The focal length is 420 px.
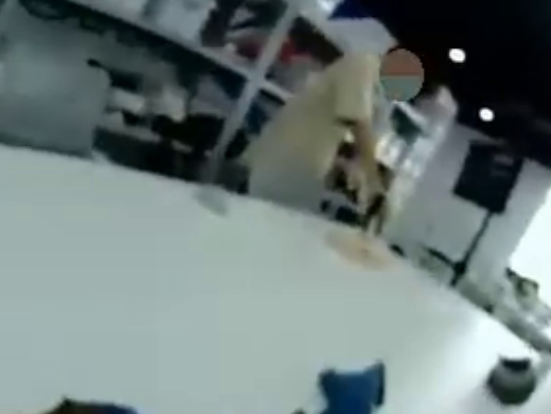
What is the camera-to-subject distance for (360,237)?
1.777 meters

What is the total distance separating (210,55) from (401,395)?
2096 mm

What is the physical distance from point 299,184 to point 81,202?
1045mm

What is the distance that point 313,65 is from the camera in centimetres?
314.7

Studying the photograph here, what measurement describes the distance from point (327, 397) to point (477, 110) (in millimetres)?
5722

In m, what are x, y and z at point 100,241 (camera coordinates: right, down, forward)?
(-0.246, 0.041, 0.552)

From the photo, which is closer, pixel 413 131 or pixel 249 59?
pixel 249 59

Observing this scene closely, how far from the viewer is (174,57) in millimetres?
2746

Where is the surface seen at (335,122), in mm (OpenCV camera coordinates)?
(226, -332, 1573)

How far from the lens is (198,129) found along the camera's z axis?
8.562 ft

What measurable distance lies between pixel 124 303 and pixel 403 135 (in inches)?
167.28

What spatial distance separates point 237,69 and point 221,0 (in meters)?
0.832

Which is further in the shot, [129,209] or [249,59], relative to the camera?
[249,59]

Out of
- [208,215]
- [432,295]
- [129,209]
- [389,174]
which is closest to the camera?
[129,209]

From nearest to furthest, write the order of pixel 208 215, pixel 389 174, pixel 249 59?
1. pixel 208 215
2. pixel 249 59
3. pixel 389 174

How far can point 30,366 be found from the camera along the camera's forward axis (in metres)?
0.269

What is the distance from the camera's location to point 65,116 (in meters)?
1.532

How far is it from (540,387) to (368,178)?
919 mm

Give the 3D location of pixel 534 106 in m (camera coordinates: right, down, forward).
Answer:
(3.272, -1.472, 4.514)

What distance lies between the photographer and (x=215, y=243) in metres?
0.779

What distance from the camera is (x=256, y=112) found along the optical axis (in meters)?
3.084

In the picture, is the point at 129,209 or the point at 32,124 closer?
the point at 129,209

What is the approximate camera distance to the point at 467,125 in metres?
5.094
